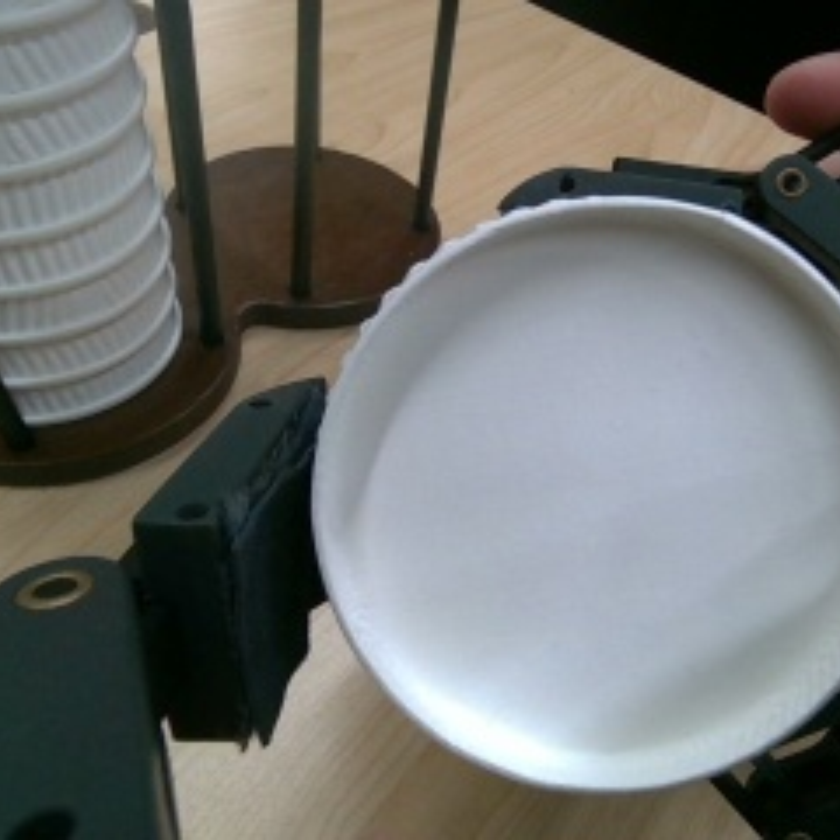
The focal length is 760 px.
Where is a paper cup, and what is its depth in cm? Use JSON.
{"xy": [617, 449], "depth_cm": 7.9}
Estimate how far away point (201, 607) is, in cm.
7.0
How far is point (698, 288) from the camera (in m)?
0.07
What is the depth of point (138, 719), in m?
0.05
